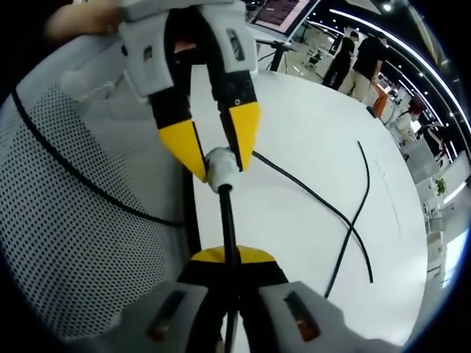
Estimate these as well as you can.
**Question:** Check whether the width of the gland at (221, 166) is under 1 cm.
**Answer:** no

